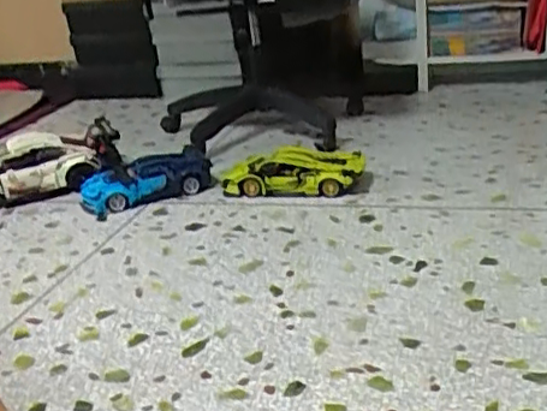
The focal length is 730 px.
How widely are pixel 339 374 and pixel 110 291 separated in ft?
1.766

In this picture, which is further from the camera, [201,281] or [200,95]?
[200,95]

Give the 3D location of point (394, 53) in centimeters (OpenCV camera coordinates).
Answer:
(43.5, -54.4, 261.5)

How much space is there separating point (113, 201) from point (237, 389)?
2.913 ft

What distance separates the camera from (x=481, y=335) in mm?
1130

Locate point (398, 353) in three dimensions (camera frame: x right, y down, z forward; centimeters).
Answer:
(19.3, 23.0, 111.6)

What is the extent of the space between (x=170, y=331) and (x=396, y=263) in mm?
450

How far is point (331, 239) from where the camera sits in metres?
1.549

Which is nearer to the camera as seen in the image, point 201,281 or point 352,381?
point 352,381

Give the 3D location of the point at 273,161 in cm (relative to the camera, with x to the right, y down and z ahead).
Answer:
(0.0, -11.1, 185.0)

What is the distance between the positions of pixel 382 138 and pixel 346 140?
12.1 centimetres

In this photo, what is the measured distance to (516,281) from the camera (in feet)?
4.159

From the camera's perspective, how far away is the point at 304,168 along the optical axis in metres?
1.810

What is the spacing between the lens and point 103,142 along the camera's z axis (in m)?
2.142

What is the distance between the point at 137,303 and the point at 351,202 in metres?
0.594

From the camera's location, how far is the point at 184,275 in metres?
1.453

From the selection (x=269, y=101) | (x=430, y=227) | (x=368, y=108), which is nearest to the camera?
(x=430, y=227)

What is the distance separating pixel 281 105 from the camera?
237.5cm

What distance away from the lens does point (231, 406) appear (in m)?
1.055

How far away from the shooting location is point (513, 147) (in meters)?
1.929

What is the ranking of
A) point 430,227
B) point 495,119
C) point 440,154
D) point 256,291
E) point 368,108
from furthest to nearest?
point 368,108, point 495,119, point 440,154, point 430,227, point 256,291

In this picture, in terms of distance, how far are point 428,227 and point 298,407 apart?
638mm

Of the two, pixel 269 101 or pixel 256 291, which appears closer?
pixel 256 291
